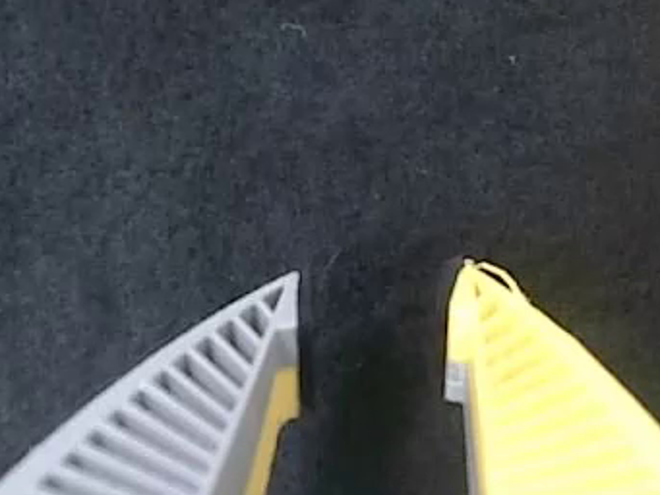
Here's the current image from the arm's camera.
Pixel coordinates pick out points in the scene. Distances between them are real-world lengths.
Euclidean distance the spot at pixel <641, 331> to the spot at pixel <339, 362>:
0.045 m.
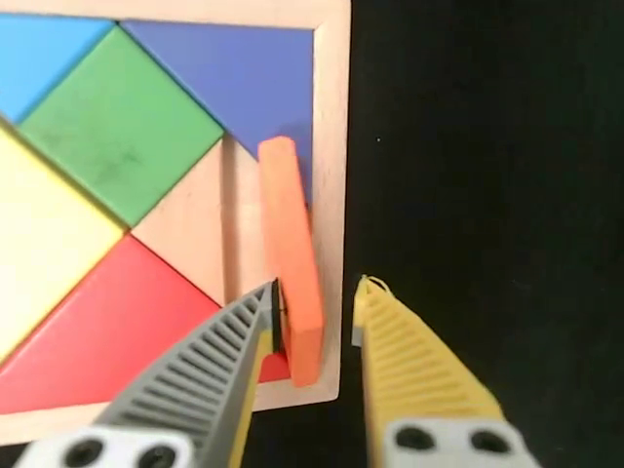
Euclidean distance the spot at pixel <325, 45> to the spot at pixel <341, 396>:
0.112 m.
